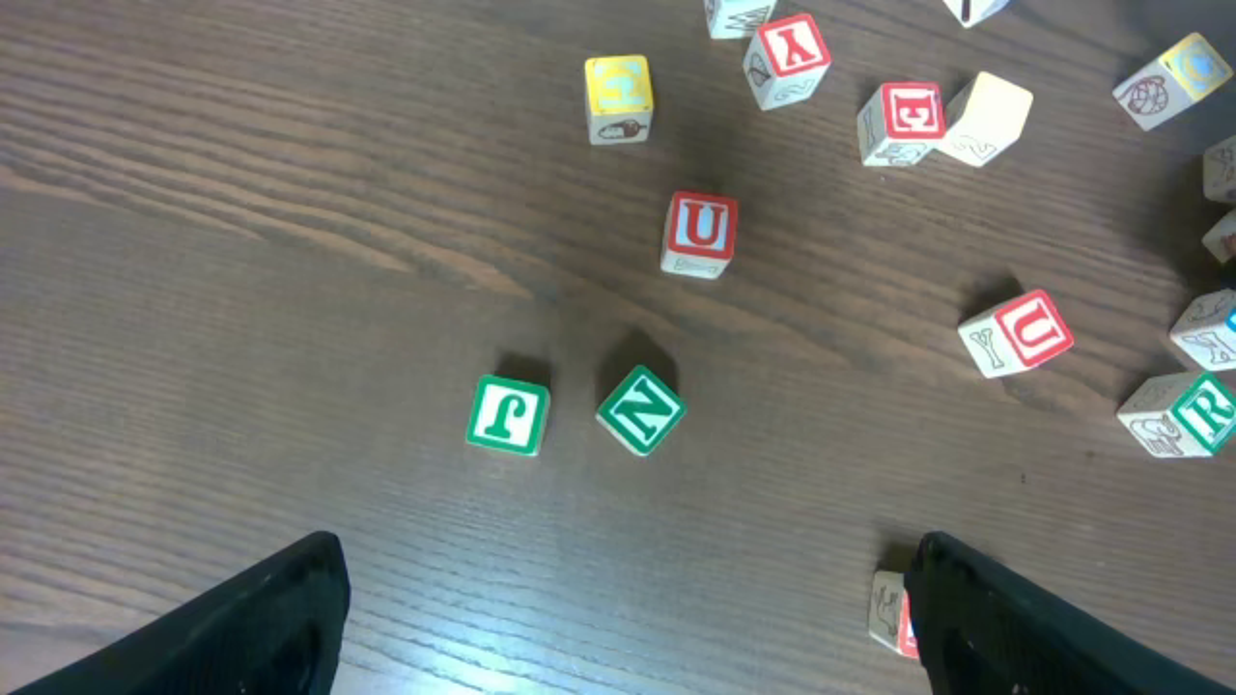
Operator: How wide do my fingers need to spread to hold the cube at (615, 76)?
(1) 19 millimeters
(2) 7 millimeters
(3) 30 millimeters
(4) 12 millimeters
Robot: 3
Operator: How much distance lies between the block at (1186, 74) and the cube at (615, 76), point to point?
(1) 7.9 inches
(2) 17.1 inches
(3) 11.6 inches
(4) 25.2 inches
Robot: 3
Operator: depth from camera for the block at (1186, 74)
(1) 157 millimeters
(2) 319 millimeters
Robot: 2
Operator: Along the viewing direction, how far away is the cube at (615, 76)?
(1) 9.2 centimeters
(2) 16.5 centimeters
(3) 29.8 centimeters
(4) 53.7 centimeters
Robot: 3
